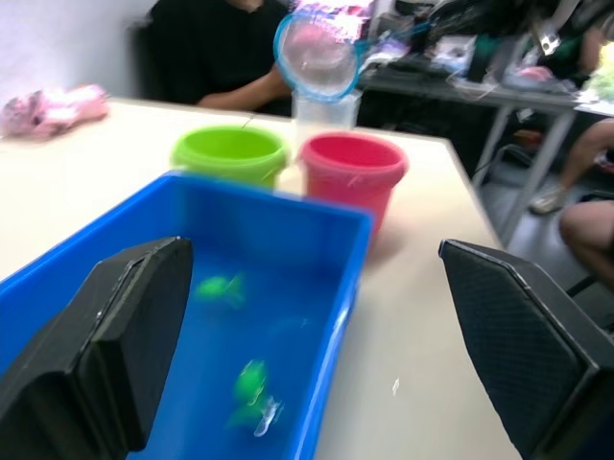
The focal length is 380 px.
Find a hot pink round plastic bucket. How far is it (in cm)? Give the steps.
Position in the image: (355, 170)
Endpoints: (300, 149), (390, 192)
Apparent size = √((390 - 300)² + (192 - 149)²) = 100 px
Physical size ≈ 10.2 cm
Depth = focal length · physical size / apparent size = 380 · 10.2 / 100 = 38.8 cm
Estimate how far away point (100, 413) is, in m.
0.060
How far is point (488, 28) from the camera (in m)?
0.345
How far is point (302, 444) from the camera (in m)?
0.155
